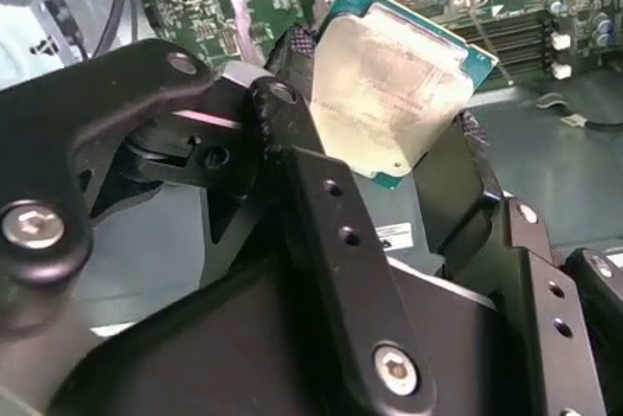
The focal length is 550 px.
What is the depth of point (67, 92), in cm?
8.1
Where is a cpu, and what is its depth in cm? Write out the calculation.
Location: (387, 100)
Endpoints: (315, 52), (446, 125)
Apparent span = √((446 − 315)² + (125 − 52)²) = 150 px
Physical span ≈ 4.1 cm
Depth = focal length × physical span ÷ apparent span = 550 × 4.1 ÷ 150 = 15.0 cm
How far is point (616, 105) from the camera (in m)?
0.310
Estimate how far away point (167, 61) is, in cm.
10.1
